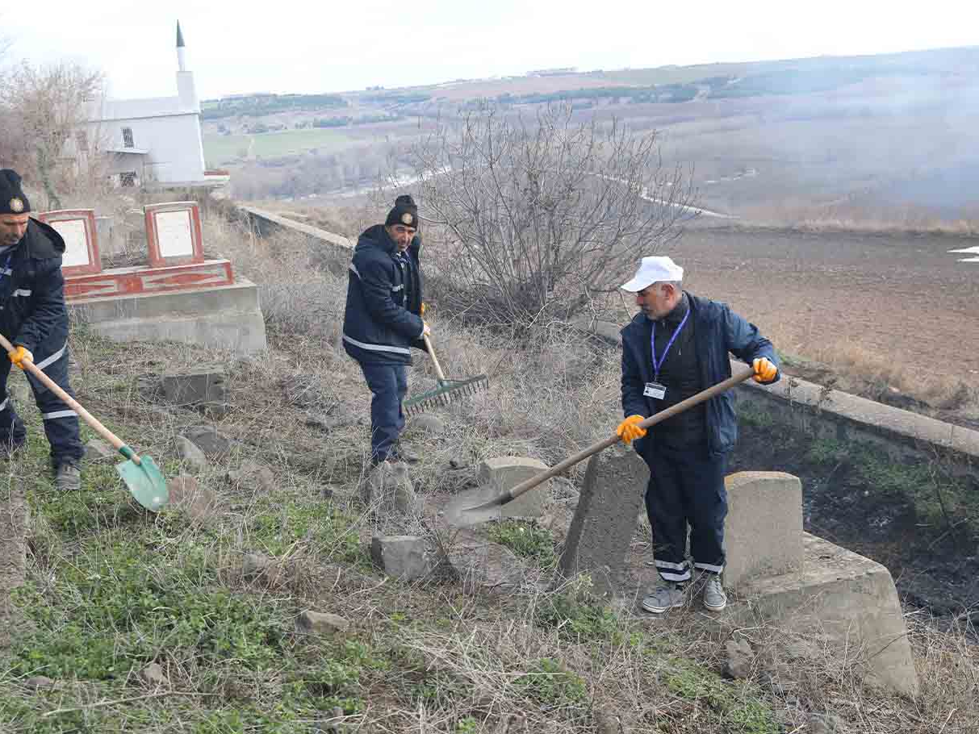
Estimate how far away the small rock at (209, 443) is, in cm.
616.8
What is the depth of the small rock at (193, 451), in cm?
572.3
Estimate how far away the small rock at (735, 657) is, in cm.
421.9
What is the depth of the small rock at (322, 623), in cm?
376.0
